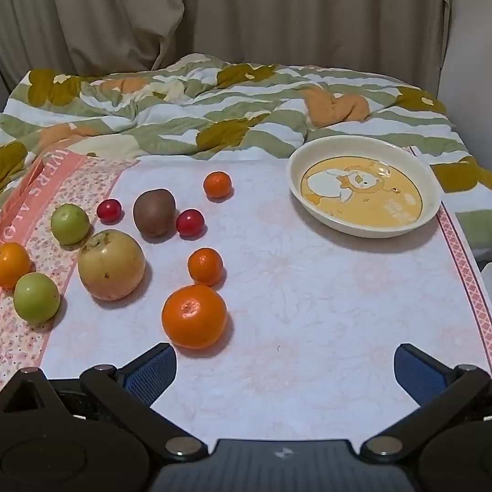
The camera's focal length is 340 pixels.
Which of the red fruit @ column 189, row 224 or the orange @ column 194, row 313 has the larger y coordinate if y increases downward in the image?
the orange
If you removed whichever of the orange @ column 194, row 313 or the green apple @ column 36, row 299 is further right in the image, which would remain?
the green apple
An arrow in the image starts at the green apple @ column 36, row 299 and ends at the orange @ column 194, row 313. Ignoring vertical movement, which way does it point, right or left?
right
